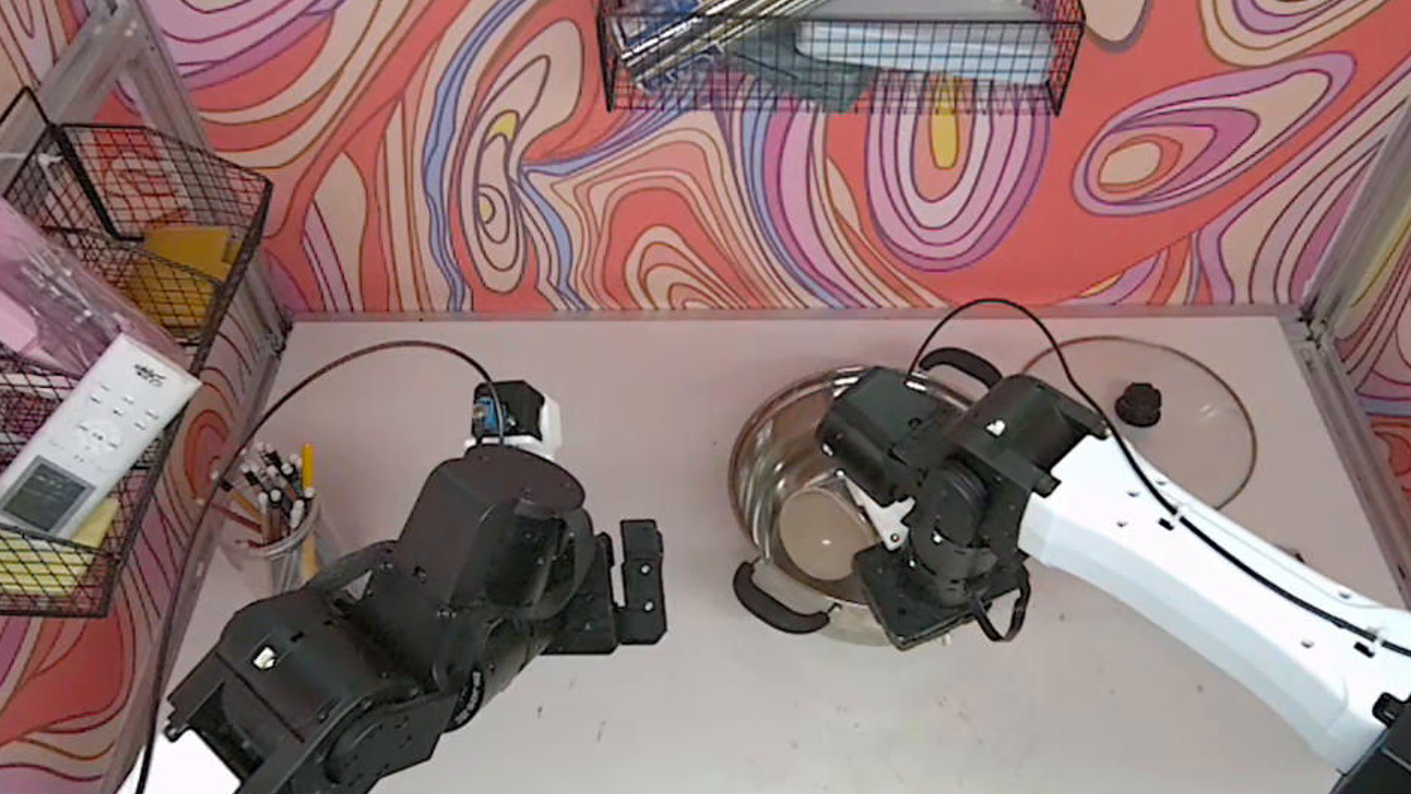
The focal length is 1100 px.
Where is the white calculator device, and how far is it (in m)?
(83, 448), 0.698 m
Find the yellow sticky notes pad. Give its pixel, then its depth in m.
(15, 561), 0.660 m
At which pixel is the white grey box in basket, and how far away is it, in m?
(929, 6), 0.901 m
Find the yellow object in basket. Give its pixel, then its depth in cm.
(175, 278), 79.5 cm
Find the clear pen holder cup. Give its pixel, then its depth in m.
(262, 495), 0.861 m
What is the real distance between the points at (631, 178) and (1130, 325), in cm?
57.3
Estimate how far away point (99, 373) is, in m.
0.685
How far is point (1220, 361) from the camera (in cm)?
119.6
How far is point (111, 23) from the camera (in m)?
0.936
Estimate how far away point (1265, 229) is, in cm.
119.3
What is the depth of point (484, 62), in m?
1.035
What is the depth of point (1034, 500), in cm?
54.0
